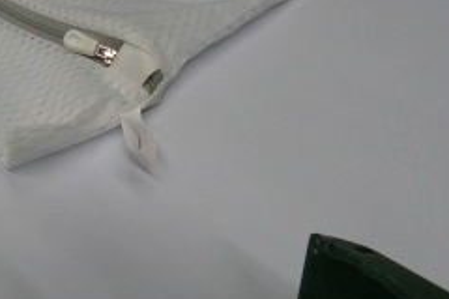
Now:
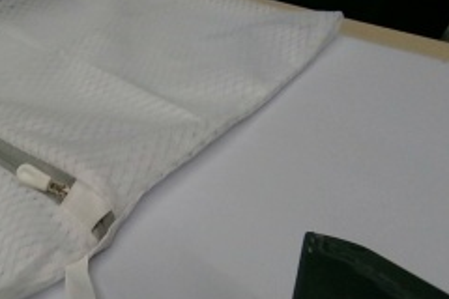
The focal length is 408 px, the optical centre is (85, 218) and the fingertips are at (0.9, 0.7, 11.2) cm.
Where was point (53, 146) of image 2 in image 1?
[98, 15]
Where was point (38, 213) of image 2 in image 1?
[88, 73]
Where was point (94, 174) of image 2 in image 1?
[142, 36]
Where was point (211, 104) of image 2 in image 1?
out of view
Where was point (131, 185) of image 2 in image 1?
[177, 49]
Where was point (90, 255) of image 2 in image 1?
[142, 107]
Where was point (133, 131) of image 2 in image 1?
[173, 8]
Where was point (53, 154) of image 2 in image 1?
[99, 21]
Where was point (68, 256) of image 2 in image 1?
[122, 106]
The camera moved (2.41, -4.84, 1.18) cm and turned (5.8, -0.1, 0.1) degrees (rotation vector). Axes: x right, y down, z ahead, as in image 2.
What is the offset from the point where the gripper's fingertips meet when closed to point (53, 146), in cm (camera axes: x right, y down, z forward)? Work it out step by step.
In image 1: (98, 15)
Lens distortion: small
Corrected for the turn = (98, 15) rotated by (-5.8, 0.1, -0.1) degrees = (98, 64)
Shift in y = 64 - 146 = -82 px
Pixels from centre = 64 - 218 = -154 px
Depth = (focal length * move down - pixels from centre * move ahead) / shift = (408 * (-4.84) - (-154) * 1.18) / (-82) = (-1974.72 - (-181.72)) / (-82) = -1793 / (-82) = 21.9 cm
Right of the camera = (x - centre x) * depth / focal length = (53 - 85) * 21.9 / 408 = -1.7 cm
Down from the camera = (y - centre y) * depth / focal length = (146 - 218) * 21.9 / 408 = -3.9 cm
Offset = (right, down, depth) - fingertips = (-1.7, -3.9, 21.9) - (0.9, 0.7, 11.2) = (-2.6, -4.6, 10.7) cm
Between the fingers? no
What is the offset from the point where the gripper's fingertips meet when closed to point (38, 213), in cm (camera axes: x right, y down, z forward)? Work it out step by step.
In image 1: (88, 73)
Lens distortion: small
Corrected for the turn = (88, 73) rotated by (-5.8, 0.1, -0.1) degrees = (88, 118)
Shift in y = 118 - 213 = -95 px
Pixels from centre = 118 - 218 = -100 px
Depth = (focal length * move down - pixels from centre * move ahead) / shift = (408 * (-4.84) - (-100) * 1.18) / (-95) = (-1974.72 - (-118)) / (-95) = -1856.72 / (-95) = 19.5 cm
Right of the camera = (x - centre x) * depth / focal length = (38 - 85) * 19.5 / 408 = -2.2 cm
Down from the camera = (y - centre y) * depth / focal length = (213 - 218) * 19.5 / 408 = -0.2 cm
Offset = (right, down, depth) - fingertips = (-2.2, -0.2, 19.5) - (0.9, 0.7, 11.2) = (-3.1, -0.9, 8.3) cm
Between the fingers? no
